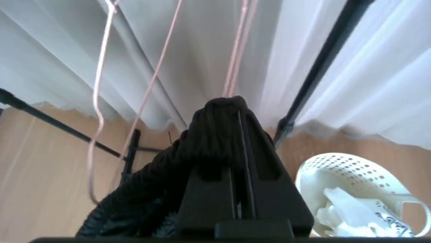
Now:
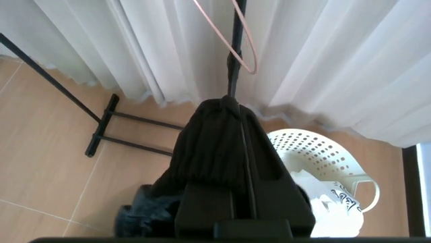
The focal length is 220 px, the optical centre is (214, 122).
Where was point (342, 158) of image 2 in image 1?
[381, 177]
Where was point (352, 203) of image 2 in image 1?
[403, 228]
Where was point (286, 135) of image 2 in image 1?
[319, 158]
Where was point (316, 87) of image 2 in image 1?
[346, 107]
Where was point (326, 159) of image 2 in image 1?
[362, 176]
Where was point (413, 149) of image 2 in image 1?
out of view
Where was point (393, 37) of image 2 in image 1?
out of view
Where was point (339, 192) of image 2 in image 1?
[385, 216]
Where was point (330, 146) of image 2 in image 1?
[366, 165]
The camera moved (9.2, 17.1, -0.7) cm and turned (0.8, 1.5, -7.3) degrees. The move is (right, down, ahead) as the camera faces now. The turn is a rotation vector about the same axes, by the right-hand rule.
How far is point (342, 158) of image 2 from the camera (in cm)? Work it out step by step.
Match in image 1: (381, 177)
Lens distortion: small
Corrected for the turn = (381, 177) rotated by (-0.8, -1.5, 7.3) degrees = (364, 199)
Disparity in y = 199 - 158 = 41 px
Pixels from centre = 199 - 122 = 77 px
Depth = (focal length · move down - pixels from centre · move ahead) / disparity = (220 · 17.1 - 77 · (-0.7)) / 41 = (3762 - (-53.9)) / 41 = 3815.9 / 41 = 93.1 cm
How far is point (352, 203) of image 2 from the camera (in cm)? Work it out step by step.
Match in image 1: (403, 228)
Lens distortion: small
Corrected for the turn = (403, 228) rotated by (-0.8, -1.5, 7.3) degrees = (380, 252)
Disparity in y = 252 - 203 = 49 px
Pixels from centre = 252 - 122 = 130 px
Depth = (focal length · move down - pixels from centre · move ahead) / disparity = (220 · 17.1 - 130 · (-0.7)) / 49 = (3762 - (-91)) / 49 = 3853 / 49 = 78.6 cm
